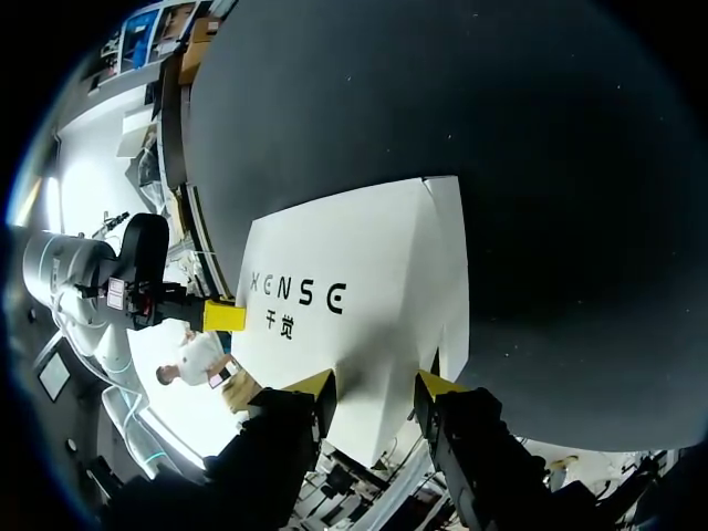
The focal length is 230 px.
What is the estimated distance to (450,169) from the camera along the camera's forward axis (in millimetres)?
122

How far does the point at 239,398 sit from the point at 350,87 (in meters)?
2.828

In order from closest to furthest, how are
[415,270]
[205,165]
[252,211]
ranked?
1. [415,270]
2. [252,211]
3. [205,165]

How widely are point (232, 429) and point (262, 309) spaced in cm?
357.4

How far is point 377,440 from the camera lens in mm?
104

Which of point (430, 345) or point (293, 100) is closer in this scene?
point (430, 345)

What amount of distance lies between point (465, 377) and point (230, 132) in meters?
0.457

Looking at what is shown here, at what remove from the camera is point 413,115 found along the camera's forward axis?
0.385ft

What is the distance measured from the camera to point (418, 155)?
12.9cm

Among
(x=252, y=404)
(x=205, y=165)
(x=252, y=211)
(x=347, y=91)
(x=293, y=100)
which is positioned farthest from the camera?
(x=205, y=165)

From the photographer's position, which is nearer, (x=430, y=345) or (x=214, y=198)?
(x=430, y=345)

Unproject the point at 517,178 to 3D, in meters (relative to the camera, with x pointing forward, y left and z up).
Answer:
(0.099, -0.080, 0.056)

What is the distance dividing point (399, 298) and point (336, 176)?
129mm

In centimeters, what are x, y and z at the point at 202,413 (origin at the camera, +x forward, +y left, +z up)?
(220.9, 231.4, -180.3)

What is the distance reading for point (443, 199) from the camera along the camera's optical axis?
10.7 centimetres

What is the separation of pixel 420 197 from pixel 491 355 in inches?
5.16

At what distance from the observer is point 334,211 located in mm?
136

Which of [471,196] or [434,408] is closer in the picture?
[434,408]

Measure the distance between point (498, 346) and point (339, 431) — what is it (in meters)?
0.125

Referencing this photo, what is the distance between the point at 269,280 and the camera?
192 millimetres

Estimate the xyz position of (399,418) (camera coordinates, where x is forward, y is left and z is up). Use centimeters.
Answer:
(11.2, -1.6, -7.5)

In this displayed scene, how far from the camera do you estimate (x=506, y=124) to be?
8.8 cm

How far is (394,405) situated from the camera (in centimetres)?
10.7
